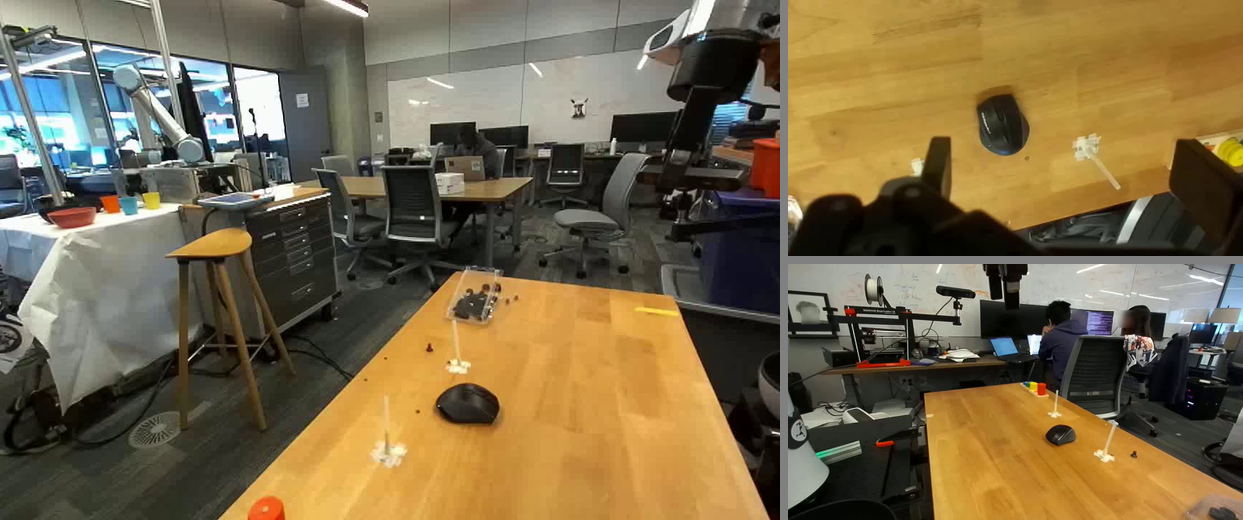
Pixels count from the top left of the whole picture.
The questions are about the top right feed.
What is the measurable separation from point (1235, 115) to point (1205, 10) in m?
0.230

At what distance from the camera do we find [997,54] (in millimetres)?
533

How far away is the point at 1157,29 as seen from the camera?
1.936ft

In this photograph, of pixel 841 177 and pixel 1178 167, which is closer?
pixel 1178 167

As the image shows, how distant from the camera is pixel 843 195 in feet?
0.356

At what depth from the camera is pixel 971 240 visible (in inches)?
3.53

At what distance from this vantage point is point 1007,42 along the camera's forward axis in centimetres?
52.8

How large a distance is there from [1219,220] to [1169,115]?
1.924 ft

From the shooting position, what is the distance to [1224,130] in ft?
2.462

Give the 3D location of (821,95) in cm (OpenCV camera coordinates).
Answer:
(-23.9, -4.0, 48.8)

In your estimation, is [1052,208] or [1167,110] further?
[1052,208]

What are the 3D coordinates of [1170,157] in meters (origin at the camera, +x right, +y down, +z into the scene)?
(0.267, 0.051, 0.748)

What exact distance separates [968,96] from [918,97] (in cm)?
6.8

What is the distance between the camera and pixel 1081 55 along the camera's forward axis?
1.885 ft

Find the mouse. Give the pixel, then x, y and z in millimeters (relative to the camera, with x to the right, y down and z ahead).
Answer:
[1002,124], at (-18, -4, 568)

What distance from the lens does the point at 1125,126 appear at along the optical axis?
0.671m

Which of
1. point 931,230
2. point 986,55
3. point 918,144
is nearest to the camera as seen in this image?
point 931,230

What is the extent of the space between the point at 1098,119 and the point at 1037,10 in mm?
212
